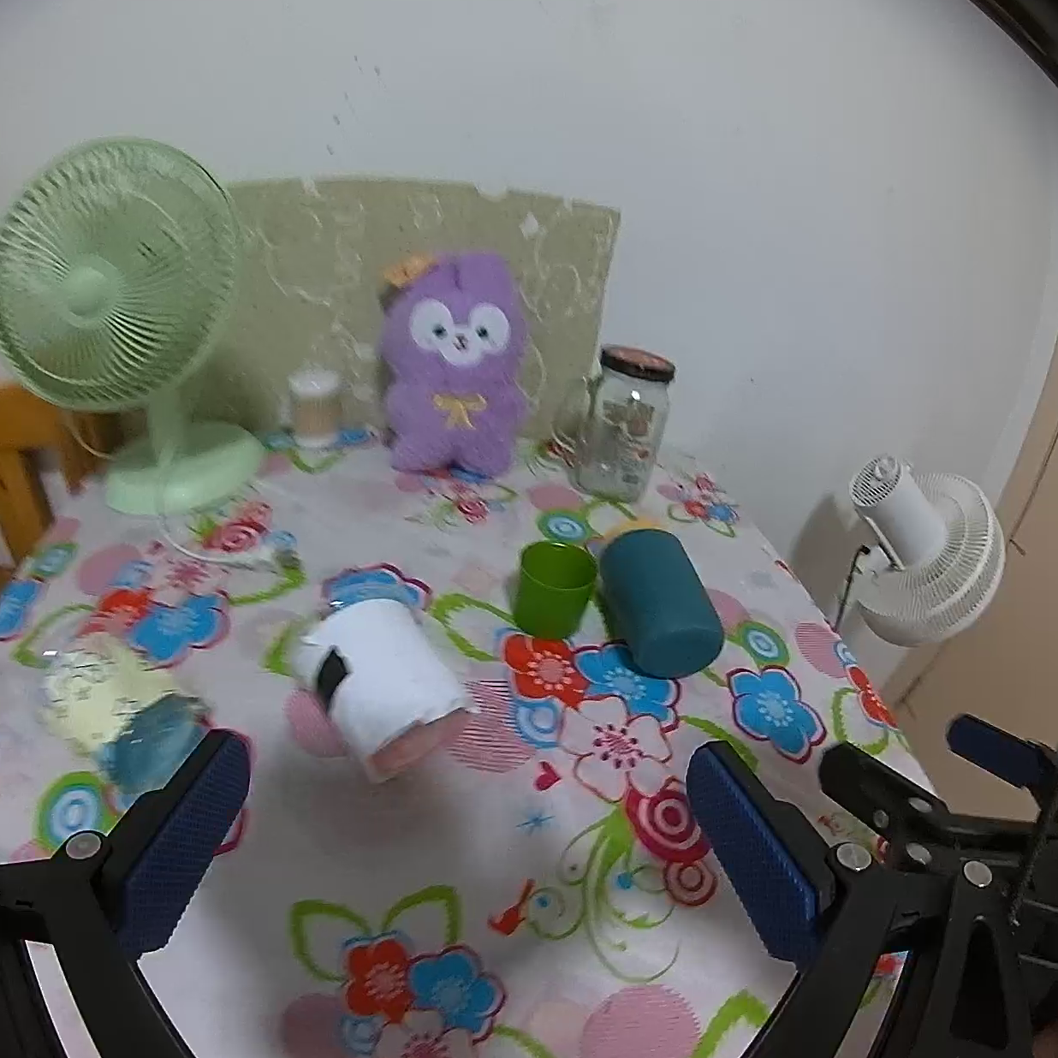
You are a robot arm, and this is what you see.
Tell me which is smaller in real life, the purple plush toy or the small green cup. the small green cup
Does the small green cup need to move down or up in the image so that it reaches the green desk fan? up
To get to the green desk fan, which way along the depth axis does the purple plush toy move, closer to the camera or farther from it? closer
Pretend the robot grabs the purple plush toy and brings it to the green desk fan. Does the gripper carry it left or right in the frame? left
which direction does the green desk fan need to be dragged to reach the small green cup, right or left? right
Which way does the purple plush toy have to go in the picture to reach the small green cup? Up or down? down
